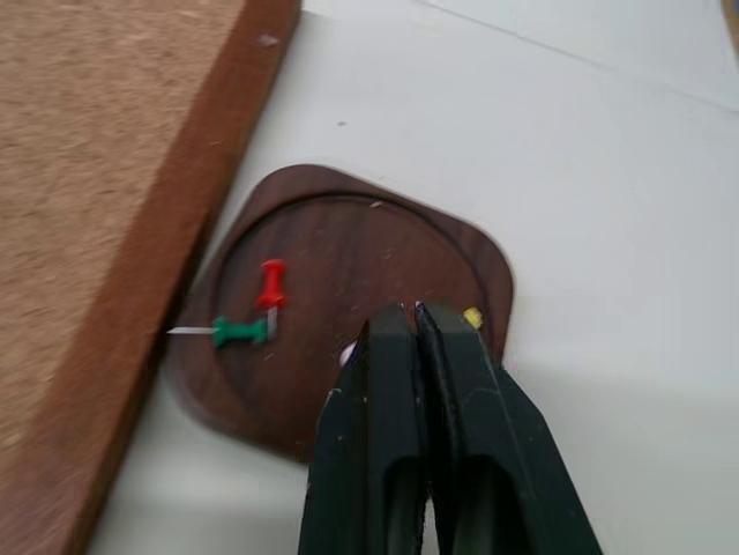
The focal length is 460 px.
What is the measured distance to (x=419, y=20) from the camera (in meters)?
0.218

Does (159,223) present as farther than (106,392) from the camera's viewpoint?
Yes

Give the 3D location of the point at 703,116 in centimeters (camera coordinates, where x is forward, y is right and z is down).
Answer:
(24.0, 18.2, -8.6)

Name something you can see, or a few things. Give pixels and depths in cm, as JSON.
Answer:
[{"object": "dark brown tray", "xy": [381, 249], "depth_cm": 14.4}, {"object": "red pushpin", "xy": [271, 282], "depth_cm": 12.8}]

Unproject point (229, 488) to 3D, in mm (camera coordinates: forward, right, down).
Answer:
(111, -33, 52)

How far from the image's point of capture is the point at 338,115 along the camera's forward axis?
0.177m

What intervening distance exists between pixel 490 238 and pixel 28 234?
0.137 metres

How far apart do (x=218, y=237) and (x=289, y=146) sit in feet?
0.160

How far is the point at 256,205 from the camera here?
138 mm

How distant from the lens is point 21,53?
0.143 meters

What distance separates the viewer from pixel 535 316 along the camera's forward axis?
15.5 cm

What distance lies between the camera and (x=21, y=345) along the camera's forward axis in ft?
0.349

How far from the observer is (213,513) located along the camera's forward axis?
0.108 metres

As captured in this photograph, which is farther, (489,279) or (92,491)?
(489,279)

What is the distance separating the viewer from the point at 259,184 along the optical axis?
14.3 cm

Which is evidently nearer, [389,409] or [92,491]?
[389,409]

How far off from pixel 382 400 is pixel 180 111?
0.124m

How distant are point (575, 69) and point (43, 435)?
265mm
